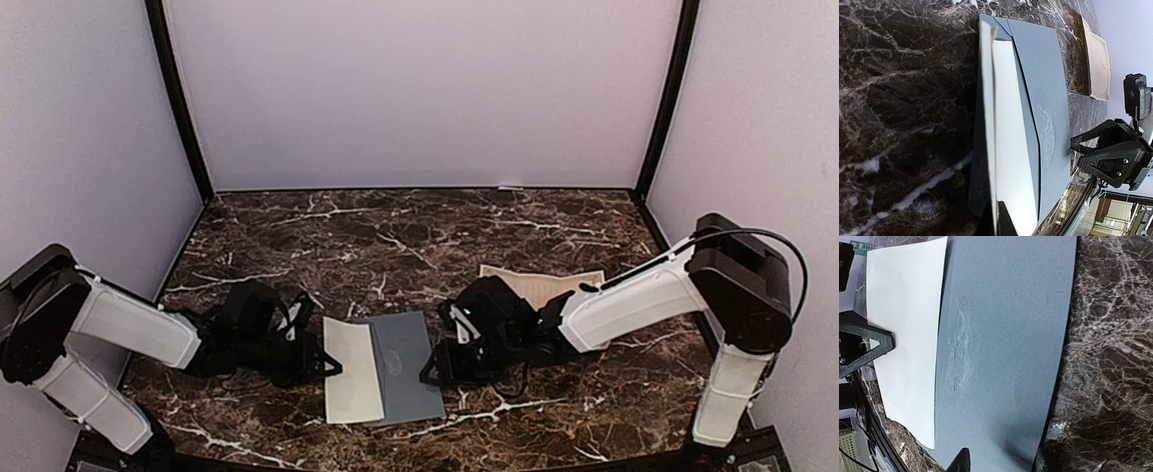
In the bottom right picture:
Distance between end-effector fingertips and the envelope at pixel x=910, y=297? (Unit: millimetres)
144 millimetres.

